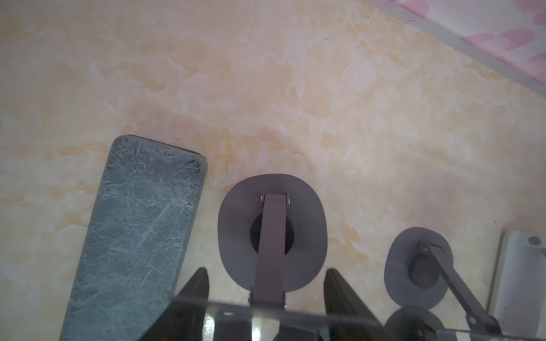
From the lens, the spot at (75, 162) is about 16 cm away.
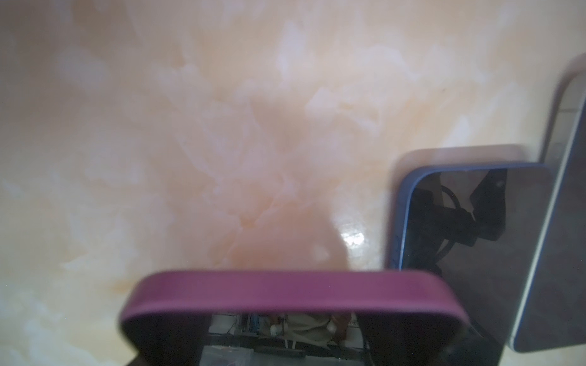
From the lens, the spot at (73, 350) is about 10 cm away.
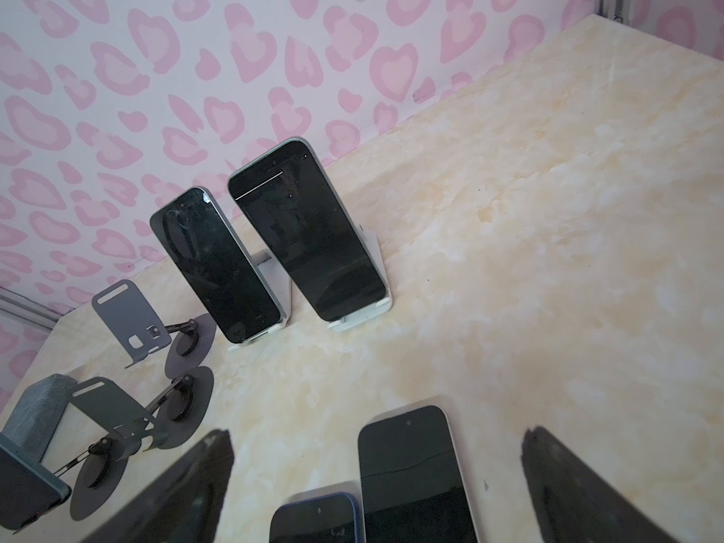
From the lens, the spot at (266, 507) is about 24 cm away.
